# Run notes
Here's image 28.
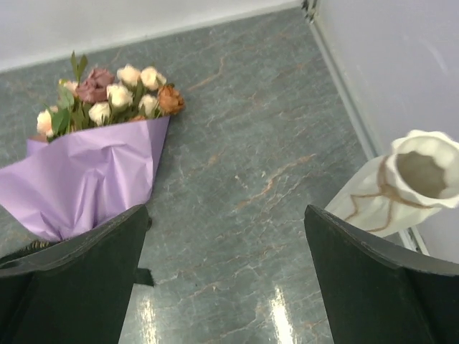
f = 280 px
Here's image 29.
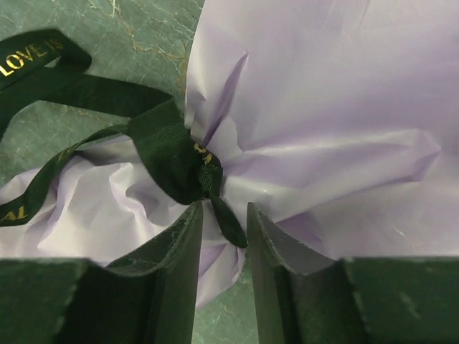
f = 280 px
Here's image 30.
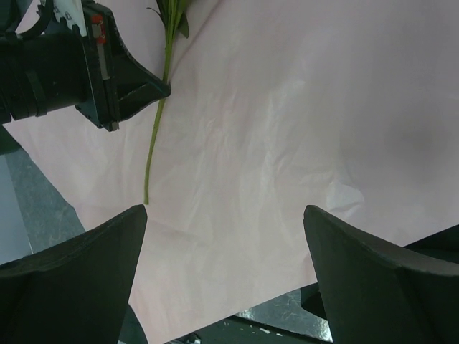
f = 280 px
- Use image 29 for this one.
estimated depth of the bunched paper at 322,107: 14.4 centimetres
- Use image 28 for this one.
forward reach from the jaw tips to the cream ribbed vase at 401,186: 6.0 centimetres
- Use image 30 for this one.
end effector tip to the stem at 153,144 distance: 23.9 centimetres
